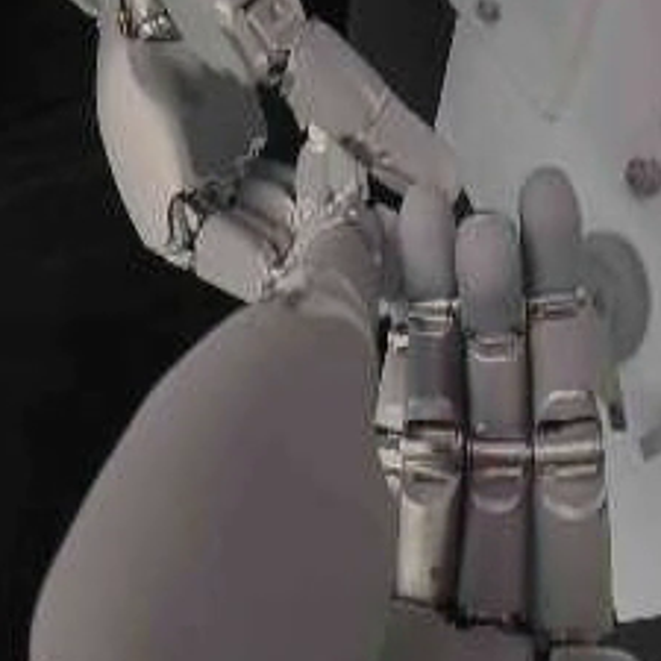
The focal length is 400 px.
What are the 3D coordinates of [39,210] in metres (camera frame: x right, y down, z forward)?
(-0.891, -0.310, 1.043)

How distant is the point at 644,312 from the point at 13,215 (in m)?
1.479

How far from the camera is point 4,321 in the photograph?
850 mm

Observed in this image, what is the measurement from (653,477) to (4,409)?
3.539 ft

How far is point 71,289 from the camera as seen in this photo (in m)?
0.902

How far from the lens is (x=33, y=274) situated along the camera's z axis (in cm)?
92.5

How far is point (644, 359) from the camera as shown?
18.0cm

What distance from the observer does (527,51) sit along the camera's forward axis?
225 mm

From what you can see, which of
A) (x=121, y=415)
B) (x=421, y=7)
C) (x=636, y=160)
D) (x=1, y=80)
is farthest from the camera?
(x=1, y=80)

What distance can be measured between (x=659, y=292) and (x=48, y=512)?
35.80 inches

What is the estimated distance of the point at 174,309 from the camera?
882 millimetres

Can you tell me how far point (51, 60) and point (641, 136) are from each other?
173.9 cm

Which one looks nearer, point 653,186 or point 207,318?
point 653,186

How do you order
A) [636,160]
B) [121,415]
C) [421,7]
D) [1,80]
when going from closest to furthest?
[636,160], [421,7], [121,415], [1,80]

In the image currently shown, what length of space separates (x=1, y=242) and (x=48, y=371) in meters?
0.502

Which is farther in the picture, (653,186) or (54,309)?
(54,309)

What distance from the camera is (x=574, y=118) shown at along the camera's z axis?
0.678ft

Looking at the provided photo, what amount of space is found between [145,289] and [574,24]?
3.045 feet

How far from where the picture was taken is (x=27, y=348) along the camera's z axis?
0.814 m

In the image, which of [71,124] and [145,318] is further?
[71,124]

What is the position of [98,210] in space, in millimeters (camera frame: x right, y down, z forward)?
(-661, -284, 1037)

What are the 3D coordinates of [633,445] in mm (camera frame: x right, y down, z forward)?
(175, 50, 192)

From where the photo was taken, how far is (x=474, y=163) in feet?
1.153
